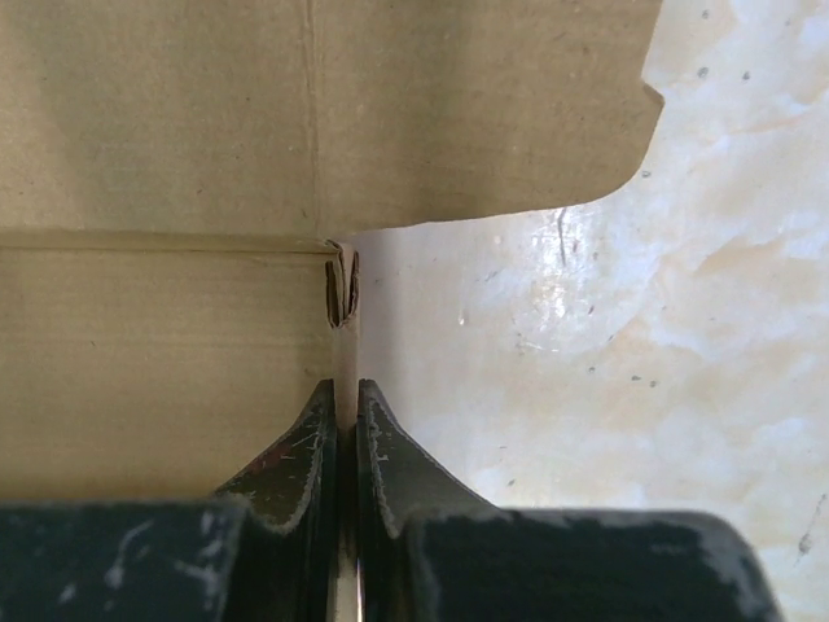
### Distance from the jaw tips to the box at <100, 161> along the approach axis? Use a full sentence.
Projected onto the approach axis, the distance from the fingertips to the box at <100, 161> comes to 3.5 cm.

### Is the box at <100, 161> leftward or rightward of the gripper? Use a full sentence.
With respect to the fingers, the box at <100, 161> is located on the left.

